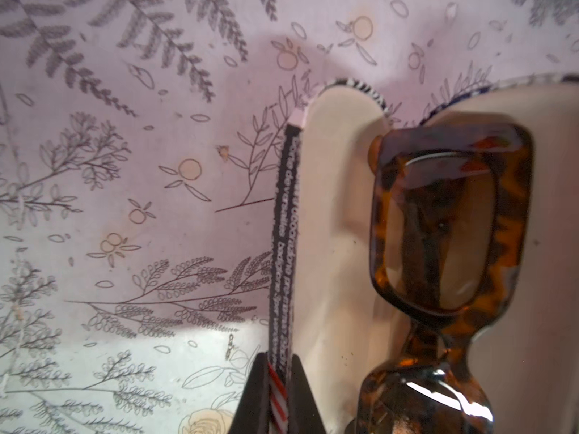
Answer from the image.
Find the depth of pixel x=159, y=97. Report lengths in cm. Digits only.
Answer: 9.2
Depth to pixel x=125, y=275, please. Report lengths in cm. Digits only.
Answer: 10.0
Can you tell if pixel x=422, y=47 is closer to the camera than pixel x=156, y=21? Return a boolean.
Answer: false
the camera and pixel x=186, y=22 less than 20 centimeters apart? Return a boolean.
Answer: true
Measure pixel x=159, y=97 to pixel x=186, y=22, straight line. Report lengths in cm. Digits only.
Answer: 2.7
Say how far pixel x=422, y=47 is from pixel x=77, y=402. Report lengths in cm. Digits only.
Answer: 21.2
distance from camera to pixel x=164, y=42 in cm? Digits only.
Answer: 8.9
Give me the direct distance from pixel x=156, y=21 to pixel x=125, y=275. Report lengths in cm. Digits only.
Answer: 9.1
